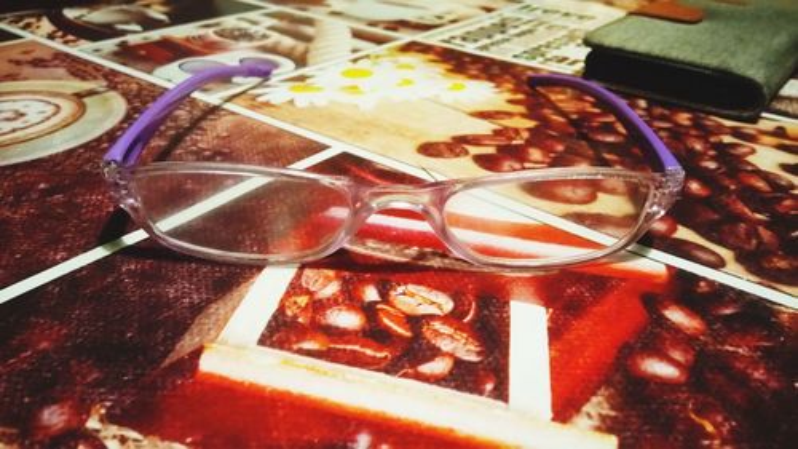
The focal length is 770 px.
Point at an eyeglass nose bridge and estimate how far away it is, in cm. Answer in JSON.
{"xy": [402, 202], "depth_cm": 18.3}
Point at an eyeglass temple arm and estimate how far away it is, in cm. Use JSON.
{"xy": [168, 104], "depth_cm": 22.9}
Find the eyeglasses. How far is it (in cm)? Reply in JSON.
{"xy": [348, 203], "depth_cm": 18.2}
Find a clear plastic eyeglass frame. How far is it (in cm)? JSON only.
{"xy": [385, 194], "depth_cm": 18.2}
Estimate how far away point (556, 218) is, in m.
0.194
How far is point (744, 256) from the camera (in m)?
0.182
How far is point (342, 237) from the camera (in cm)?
17.8
